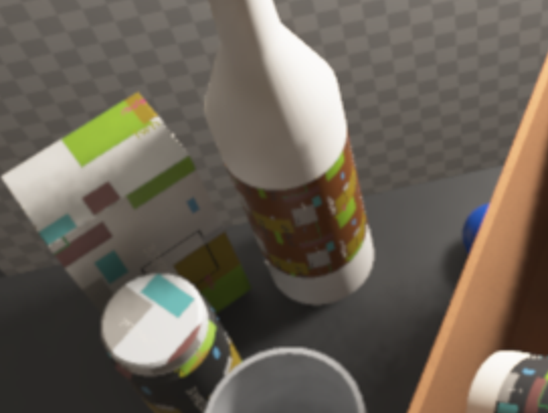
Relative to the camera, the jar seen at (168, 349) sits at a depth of 572 mm.
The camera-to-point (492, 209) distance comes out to 469 mm.
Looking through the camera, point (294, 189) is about 584 mm away.
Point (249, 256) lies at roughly 740 mm from the camera.
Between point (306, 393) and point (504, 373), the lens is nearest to point (504, 373).
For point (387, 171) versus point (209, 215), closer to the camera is point (209, 215).
